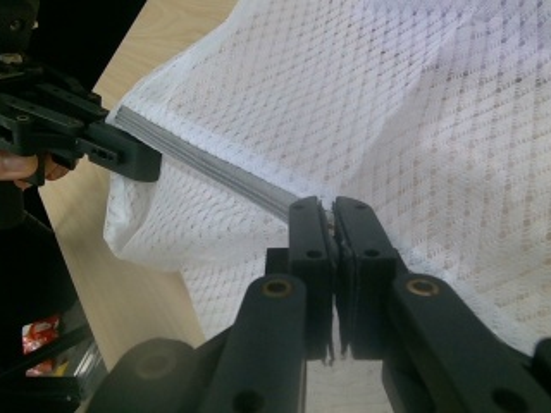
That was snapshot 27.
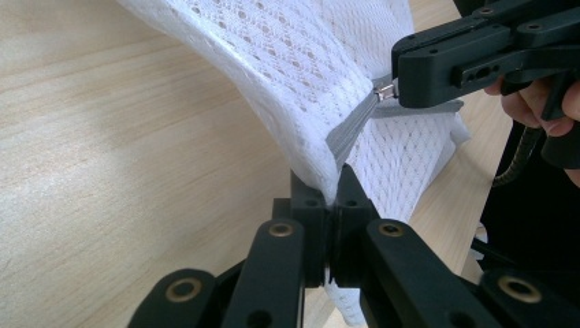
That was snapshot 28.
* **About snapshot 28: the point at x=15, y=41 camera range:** 102 millimetres
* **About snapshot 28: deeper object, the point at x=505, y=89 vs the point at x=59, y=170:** the point at x=505, y=89
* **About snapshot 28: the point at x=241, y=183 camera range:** 140 millimetres
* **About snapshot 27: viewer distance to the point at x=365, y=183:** 163 millimetres
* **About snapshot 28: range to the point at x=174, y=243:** 115 millimetres
